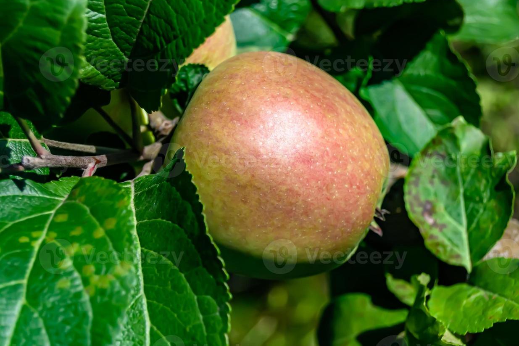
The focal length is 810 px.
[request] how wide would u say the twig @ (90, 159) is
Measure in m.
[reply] My estimate is 0.005 m.
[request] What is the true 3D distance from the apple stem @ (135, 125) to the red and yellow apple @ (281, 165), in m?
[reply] About 0.055 m.
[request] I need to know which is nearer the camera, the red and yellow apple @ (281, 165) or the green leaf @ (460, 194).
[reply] Closer: the red and yellow apple
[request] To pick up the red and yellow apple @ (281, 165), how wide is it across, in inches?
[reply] 2.9 in or so.
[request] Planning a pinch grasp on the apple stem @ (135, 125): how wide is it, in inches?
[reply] My estimate is 0.1 in.
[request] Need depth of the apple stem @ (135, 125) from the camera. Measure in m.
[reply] The camera is 0.272 m from the apple stem @ (135, 125).
